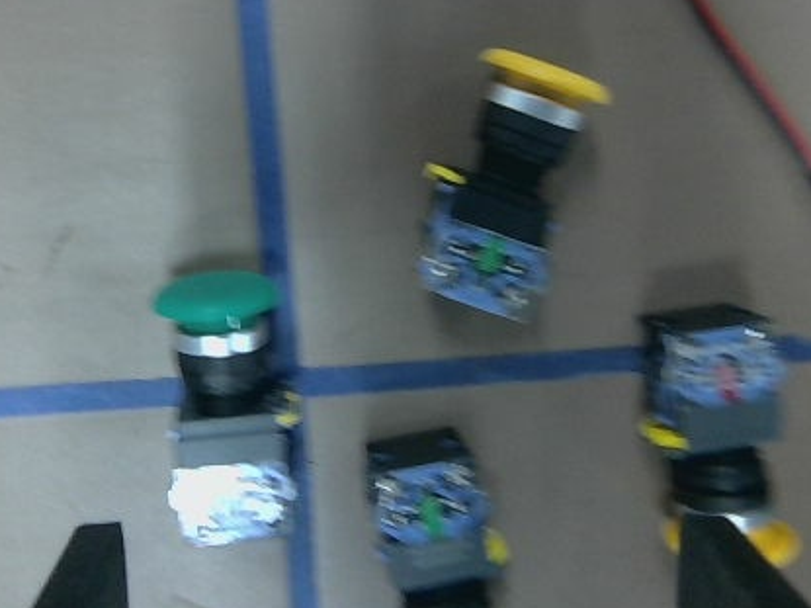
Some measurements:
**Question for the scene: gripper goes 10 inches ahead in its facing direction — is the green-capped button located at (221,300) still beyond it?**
No

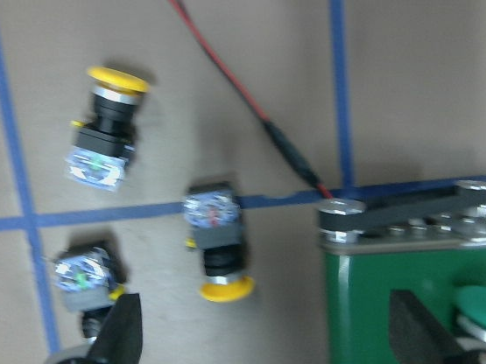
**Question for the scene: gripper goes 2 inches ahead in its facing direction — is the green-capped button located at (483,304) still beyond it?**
Yes

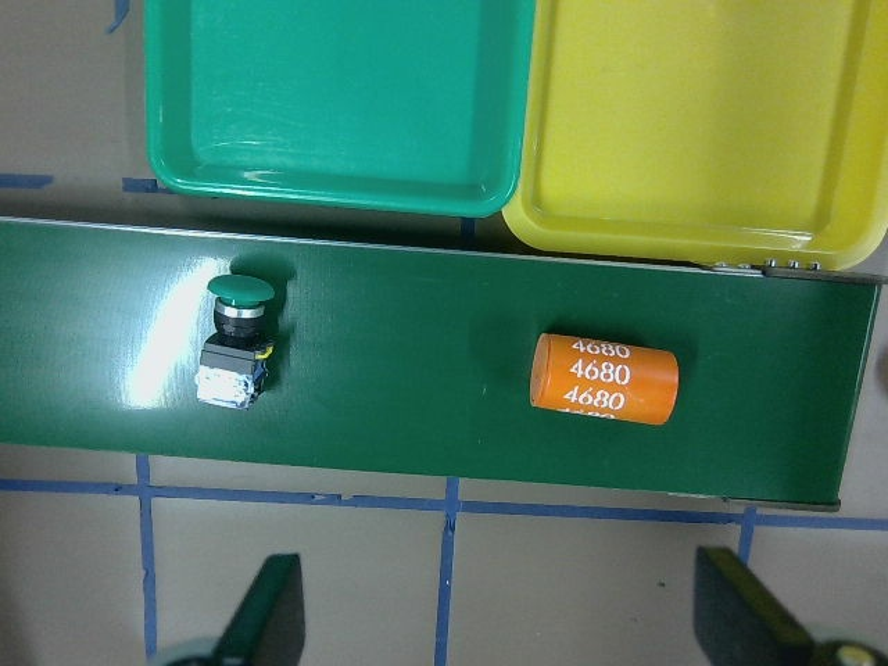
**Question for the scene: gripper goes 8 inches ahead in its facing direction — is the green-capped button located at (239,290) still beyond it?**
Yes

